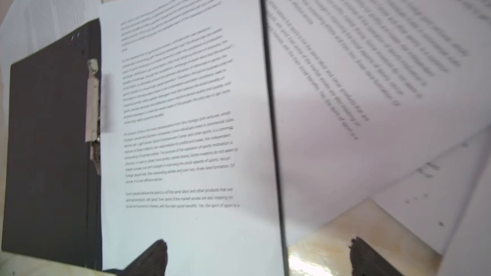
Do I correct left or right to get aligned with the metal clip?
=> Left.
With 27 cm more along my pointing direction, would I still be short of the metal clip? Write 1 for yes and 0 for no.
=> 0
